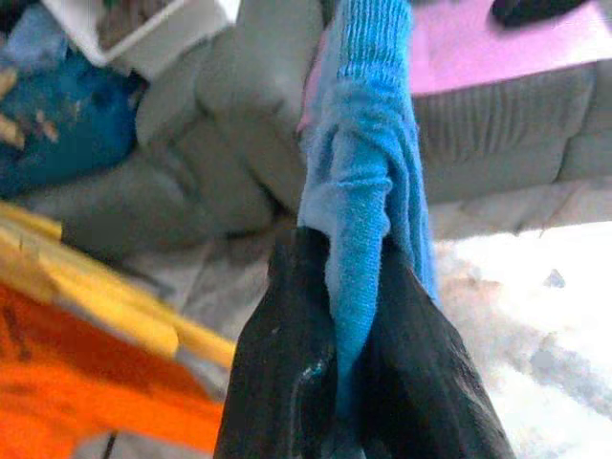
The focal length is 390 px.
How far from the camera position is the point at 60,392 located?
0.48m

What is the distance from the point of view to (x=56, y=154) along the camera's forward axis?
97.1 cm

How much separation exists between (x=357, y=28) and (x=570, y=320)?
37.01 inches

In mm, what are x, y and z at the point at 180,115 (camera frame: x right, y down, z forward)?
(-284, -255, 859)

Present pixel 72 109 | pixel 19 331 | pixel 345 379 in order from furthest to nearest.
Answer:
pixel 72 109 > pixel 19 331 > pixel 345 379

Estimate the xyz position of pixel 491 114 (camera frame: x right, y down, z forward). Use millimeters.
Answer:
(357, -225, 750)

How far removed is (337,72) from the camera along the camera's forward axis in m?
0.08

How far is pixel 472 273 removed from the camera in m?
0.93

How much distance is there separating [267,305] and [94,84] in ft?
3.42

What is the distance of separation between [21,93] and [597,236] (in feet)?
4.48

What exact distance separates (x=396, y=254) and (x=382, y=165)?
0.059 feet

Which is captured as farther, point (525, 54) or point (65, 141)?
point (65, 141)

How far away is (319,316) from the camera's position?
62 mm

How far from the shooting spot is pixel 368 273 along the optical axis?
0.204ft

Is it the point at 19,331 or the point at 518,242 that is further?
the point at 518,242

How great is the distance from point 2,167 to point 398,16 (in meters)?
1.25

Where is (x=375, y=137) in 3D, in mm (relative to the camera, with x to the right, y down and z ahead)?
(12, -17, 71)

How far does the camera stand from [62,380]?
0.49 meters

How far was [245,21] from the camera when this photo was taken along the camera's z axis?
3.050 feet

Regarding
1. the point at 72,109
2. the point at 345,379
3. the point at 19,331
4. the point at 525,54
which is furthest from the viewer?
the point at 72,109

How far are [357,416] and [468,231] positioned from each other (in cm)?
102.0

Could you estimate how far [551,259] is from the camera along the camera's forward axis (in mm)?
894

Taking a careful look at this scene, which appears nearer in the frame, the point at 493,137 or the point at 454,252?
the point at 493,137
